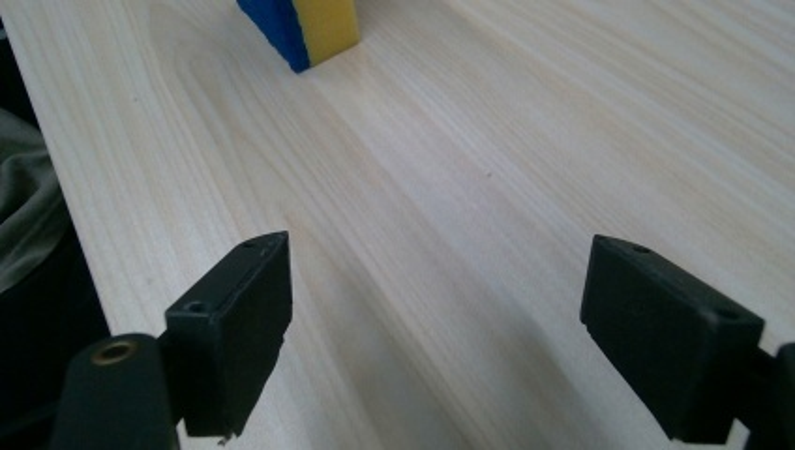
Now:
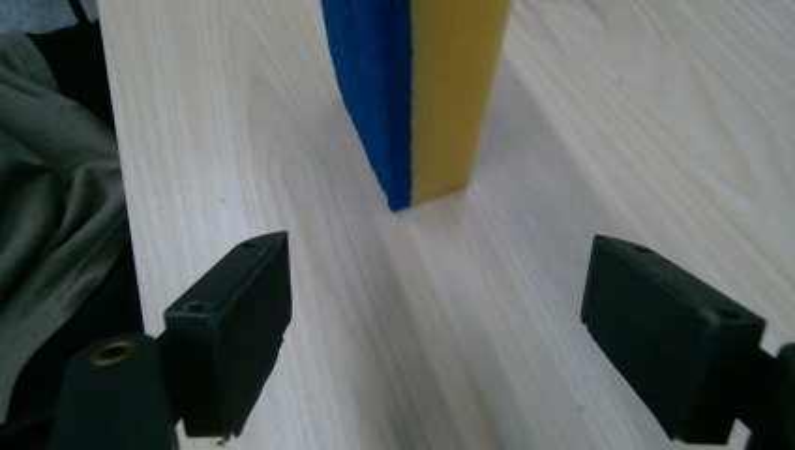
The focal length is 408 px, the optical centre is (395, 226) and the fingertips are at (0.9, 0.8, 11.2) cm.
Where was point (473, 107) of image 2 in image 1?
out of view
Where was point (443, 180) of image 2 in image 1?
[335, 42]
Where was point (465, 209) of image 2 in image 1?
[362, 59]
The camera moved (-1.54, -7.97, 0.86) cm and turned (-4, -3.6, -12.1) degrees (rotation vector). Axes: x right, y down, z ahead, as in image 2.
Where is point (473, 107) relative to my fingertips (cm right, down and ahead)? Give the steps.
In image 1: out of view, so can't triangulate
Estimated depth: about 12.4 cm
Right of the camera = (x - centre x) * depth / focal length = (473 - 395) * 12.4 / 408 = 2.4 cm
Down from the camera = (y - centre y) * depth / focal length = (107 - 226) * 12.4 / 408 = -3.6 cm
From the fingertips = (right, down, depth) - fingertips = (2.4, -3.6, 12.4) - (0.9, 0.8, 11.2) = (1.5, -4.4, 1.2) cm
Between the fingers? no
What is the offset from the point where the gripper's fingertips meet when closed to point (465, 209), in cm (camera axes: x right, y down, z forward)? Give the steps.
In image 1: (362, 59)
Lens distortion: small
With the camera's turn undone = (362, 59) rotated by (4, 3.6, 12.1) degrees = (427, 24)
Parallax in y = 24 - 209 = -185 px
Pixels from centre = 24 - 226 = -202 px
Depth = (focal length * move down - pixels from centre * move ahead) / parallax = (408 * (-7.97) - (-202) * 0.86) / (-185) = (-3251.76 - (-173.72)) / (-185) = -3078.04 / (-185) = 16.6 cm
Right of the camera = (x - centre x) * depth / focal length = (465 - 395) * 16.6 / 408 = 2.8 cm
Down from the camera = (y - centre y) * depth / focal length = (209 - 226) * 16.6 / 408 = -0.7 cm
From the fingertips = (right, down, depth) - fingertips = (2.8, -0.7, 16.6) - (0.9, 0.8, 11.2) = (1.9, -1.5, 5.4) cm
Between the fingers? no
